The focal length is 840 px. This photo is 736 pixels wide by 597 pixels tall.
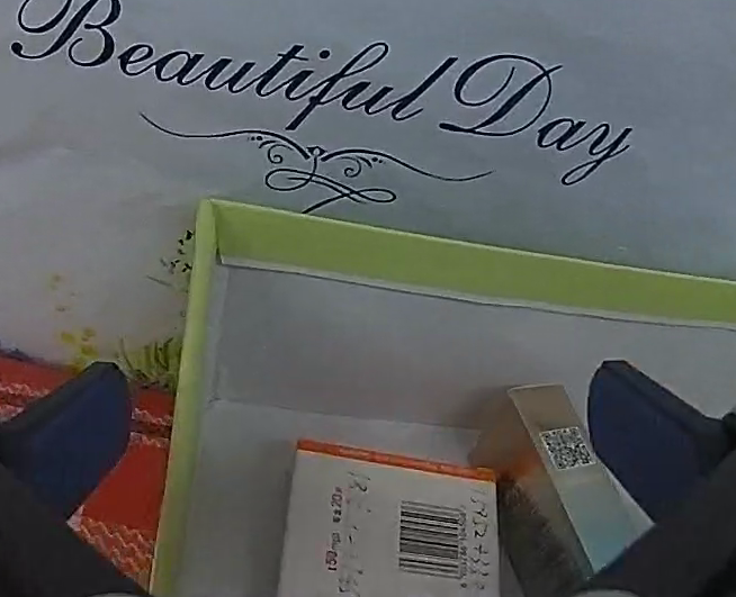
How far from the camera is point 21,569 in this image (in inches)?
2.74

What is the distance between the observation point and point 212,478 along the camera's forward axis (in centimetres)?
25.4

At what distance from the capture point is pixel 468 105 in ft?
0.722

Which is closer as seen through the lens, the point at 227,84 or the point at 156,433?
the point at 227,84

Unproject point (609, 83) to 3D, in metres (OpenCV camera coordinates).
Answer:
(0.067, -0.058, 0.217)

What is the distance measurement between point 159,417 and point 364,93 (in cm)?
13.6

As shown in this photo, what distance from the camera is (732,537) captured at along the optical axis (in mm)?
74

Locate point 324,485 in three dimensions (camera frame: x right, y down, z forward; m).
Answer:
(-0.013, 0.058, 0.254)

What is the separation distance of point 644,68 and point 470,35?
50mm

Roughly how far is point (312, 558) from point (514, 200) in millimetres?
121

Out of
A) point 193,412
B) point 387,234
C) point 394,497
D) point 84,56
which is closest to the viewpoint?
point 193,412

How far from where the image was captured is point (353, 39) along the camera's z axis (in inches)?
8.10

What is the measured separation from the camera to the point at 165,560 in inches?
6.14

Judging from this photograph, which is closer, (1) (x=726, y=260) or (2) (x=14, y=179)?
(2) (x=14, y=179)

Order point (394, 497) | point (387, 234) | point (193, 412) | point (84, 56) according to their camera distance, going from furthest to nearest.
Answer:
point (394, 497)
point (387, 234)
point (84, 56)
point (193, 412)

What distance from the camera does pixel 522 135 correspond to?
0.227 meters

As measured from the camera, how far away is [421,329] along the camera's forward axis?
0.256m

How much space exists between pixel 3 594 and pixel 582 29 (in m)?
0.190

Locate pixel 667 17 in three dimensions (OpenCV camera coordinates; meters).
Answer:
(0.081, -0.073, 0.203)

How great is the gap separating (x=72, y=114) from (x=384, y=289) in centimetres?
10.3

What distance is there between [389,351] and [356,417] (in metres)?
0.034

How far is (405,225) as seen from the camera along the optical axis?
0.817 feet

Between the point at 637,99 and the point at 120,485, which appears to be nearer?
the point at 637,99
